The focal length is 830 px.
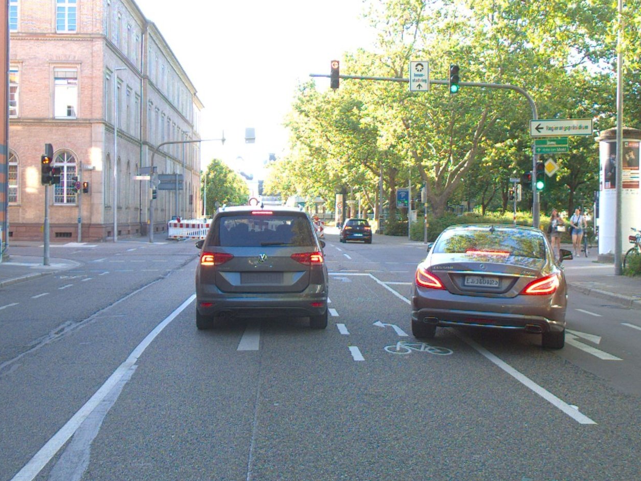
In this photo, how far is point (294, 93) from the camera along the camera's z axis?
229 feet

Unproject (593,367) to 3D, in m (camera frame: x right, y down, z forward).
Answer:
(2.85, 1.26, 8.84)

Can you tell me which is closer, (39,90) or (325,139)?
(39,90)

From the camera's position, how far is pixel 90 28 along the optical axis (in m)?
42.2

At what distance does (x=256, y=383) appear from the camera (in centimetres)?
762

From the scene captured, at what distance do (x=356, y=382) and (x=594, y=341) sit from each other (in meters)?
4.47

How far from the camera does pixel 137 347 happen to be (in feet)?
31.9

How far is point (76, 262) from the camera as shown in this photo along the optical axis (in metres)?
26.7

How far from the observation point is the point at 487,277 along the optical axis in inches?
374

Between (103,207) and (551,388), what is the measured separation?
37.4 meters

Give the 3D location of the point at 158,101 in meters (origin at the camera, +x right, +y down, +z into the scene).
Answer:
(-11.86, -9.70, 60.43)

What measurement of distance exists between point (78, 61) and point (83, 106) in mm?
2218

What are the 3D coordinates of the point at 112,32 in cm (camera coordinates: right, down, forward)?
(-1135, -1082, 4464)

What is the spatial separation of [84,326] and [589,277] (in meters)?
13.5

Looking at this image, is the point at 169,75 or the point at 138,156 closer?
the point at 138,156

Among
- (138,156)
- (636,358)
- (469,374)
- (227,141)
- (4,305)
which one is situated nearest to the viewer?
(469,374)

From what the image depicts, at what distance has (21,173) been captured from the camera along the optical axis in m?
42.2

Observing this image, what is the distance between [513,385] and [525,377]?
46 centimetres

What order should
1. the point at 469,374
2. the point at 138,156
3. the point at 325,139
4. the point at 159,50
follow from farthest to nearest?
the point at 325,139 → the point at 159,50 → the point at 138,156 → the point at 469,374

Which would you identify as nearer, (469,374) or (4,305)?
(469,374)

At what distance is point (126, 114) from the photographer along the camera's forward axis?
49221 millimetres

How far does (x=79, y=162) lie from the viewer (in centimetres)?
4236

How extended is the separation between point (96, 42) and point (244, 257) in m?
34.8
